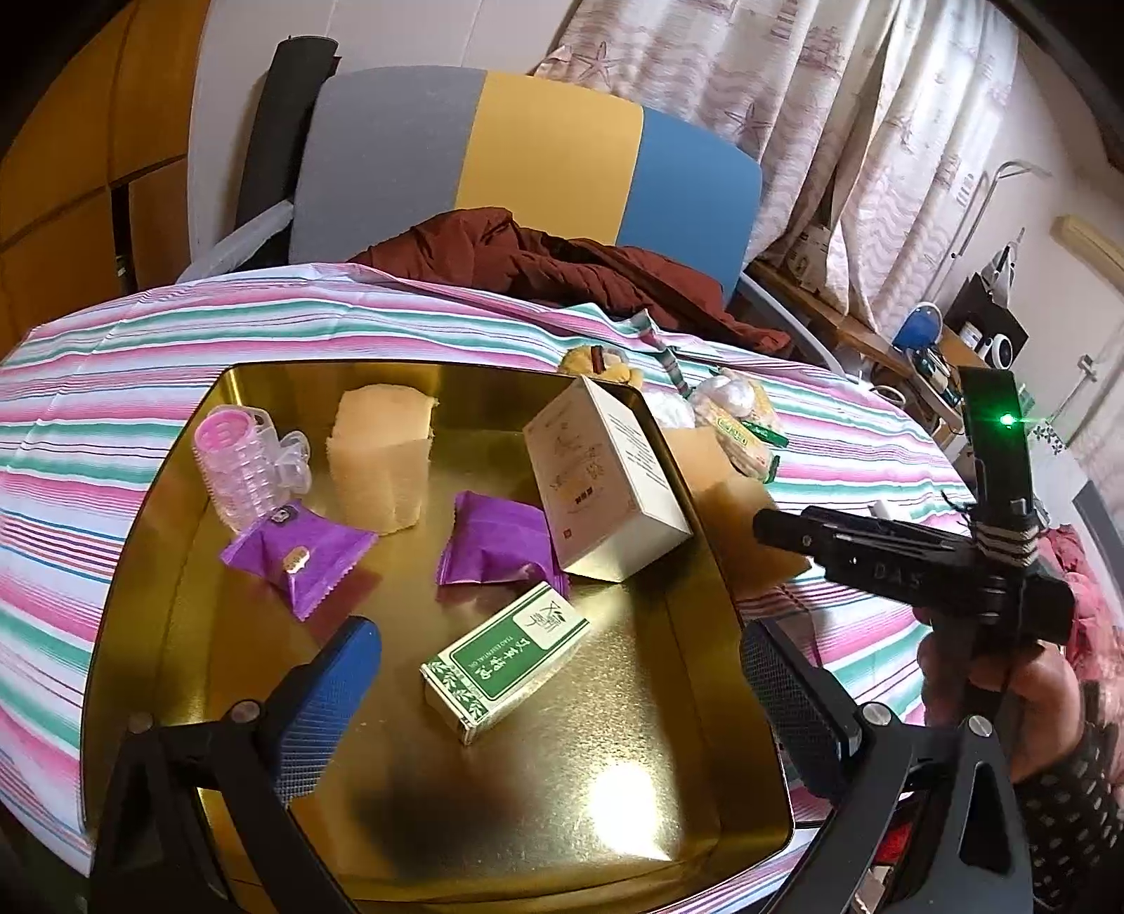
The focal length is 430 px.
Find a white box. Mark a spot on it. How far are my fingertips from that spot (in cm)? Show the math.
Where the fingertips would meet: pixel (557, 603), depth ≈ 13.1 cm
White box: pixel (603, 479), depth ≈ 20.2 cm
Forward = object depth − fingertip depth = 20.2 − 13.1 = 7.1 cm
Right of the fingertips ≈ 2.1 cm
Down from the fingertips ≈ -4.0 cm
Total distance = √(forward² + right² + down²) = √(7.1² + 2.1² + (-4.0)²) = 8.4 cm
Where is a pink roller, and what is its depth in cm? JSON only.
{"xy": [242, 463], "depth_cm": 16.3}
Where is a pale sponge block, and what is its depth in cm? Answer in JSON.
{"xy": [379, 458], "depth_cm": 19.4}
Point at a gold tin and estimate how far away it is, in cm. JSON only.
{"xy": [394, 829], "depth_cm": 12.5}
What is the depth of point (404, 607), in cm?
19.6
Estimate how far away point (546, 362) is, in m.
0.378
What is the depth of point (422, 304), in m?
0.399
